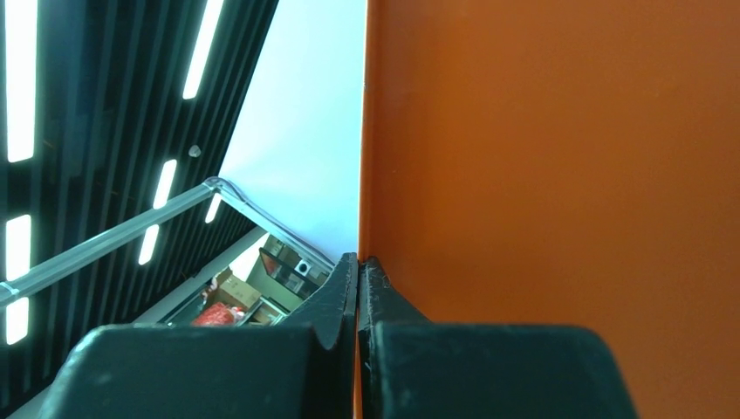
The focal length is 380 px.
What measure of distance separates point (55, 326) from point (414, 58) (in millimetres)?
3197

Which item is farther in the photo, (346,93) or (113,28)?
(113,28)

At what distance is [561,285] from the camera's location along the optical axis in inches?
6.11

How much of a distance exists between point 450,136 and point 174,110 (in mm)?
2507

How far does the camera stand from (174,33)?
76.55 inches

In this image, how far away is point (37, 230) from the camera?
1.928 m

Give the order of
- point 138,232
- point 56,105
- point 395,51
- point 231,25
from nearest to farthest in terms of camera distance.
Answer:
point 395,51 < point 138,232 < point 56,105 < point 231,25

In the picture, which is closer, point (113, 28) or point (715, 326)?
point (715, 326)

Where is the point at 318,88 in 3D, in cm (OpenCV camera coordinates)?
(-10.4, -28.2, 84.6)

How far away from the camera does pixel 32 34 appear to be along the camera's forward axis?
4.379 feet

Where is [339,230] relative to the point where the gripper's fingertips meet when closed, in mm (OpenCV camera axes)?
(-63, 22, 823)

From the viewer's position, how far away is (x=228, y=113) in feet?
9.096

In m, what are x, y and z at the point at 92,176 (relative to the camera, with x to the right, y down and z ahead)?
(-1.479, -0.204, 2.028)

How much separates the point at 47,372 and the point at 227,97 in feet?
7.641

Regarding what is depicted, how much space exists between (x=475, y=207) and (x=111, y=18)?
203.8 centimetres

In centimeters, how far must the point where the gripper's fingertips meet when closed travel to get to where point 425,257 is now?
2.7

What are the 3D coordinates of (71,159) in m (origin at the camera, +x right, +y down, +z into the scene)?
(-1.460, -0.273, 1.852)

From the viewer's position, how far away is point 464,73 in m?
0.142

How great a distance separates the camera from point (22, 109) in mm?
1464

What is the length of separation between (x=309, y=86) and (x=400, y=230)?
0.774 m

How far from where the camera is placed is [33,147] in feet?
5.335

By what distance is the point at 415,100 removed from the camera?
0.469 ft

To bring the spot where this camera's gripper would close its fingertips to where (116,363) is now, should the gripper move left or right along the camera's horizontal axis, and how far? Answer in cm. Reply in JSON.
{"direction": "left", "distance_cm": 1.8}

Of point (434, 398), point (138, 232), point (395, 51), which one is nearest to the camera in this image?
point (434, 398)

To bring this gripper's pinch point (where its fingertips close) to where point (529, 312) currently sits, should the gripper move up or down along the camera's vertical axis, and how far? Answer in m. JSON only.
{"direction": "down", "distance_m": 0.023}

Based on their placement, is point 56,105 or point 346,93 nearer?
point 346,93

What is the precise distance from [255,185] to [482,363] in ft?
3.366
